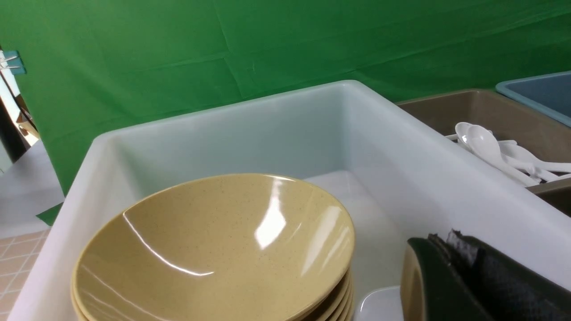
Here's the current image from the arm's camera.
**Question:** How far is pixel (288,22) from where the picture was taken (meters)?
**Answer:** Pixel (288,22) is at a depth of 0.608 m.

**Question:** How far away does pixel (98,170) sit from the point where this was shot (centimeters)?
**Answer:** Seen from the camera, pixel (98,170) lies at a depth of 50.0 cm.

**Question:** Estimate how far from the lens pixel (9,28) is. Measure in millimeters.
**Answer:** The depth of pixel (9,28) is 557 mm.

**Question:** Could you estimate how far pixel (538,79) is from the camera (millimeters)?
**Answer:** Pixel (538,79) lies at roughly 689 mm from the camera.

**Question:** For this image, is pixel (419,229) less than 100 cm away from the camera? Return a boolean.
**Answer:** True

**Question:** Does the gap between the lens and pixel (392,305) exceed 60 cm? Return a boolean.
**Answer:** False

